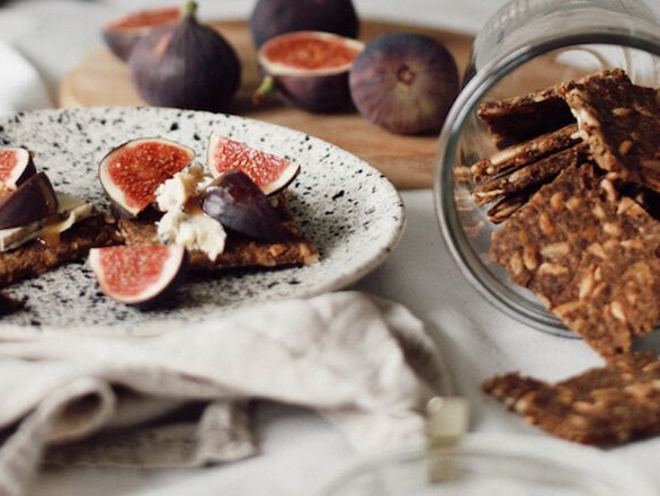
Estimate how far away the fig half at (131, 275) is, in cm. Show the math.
Endpoints: (88, 262), (186, 257)
Real size: about 3.7 cm
Size in pixels = sqrt((186 - 88)^2 + (262 - 257)^2) = 98 px
Focal length: about 1930 px
Depth = focal length * real size / size in pixels = 1930 * 3.7 / 98 = 72.9 cm
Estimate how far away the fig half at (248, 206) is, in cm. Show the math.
Endpoints: (213, 179), (276, 242)
Real size: about 3.4 cm
Size in pixels = sqrt((276 - 213)^2 + (242 - 179)^2) = 89 px
Depth = focal length * real size / size in pixels = 1930 * 3.4 / 89 = 73.7 cm
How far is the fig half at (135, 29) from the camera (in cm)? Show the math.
Endpoints: (118, 58), (180, 7)
Real size: about 4.1 cm
Size in pixels = sqrt((180 - 118)^2 + (58 - 7)^2) = 80 px
Depth = focal length * real size / size in pixels = 1930 * 4.1 / 80 = 98.9 cm
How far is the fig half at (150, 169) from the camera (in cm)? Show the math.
Endpoints: (184, 146), (120, 213)
Real size: about 3.8 cm
Size in pixels = sqrt((184 - 120)^2 + (213 - 146)^2) = 93 px
Depth = focal length * real size / size in pixels = 1930 * 3.8 / 93 = 78.9 cm
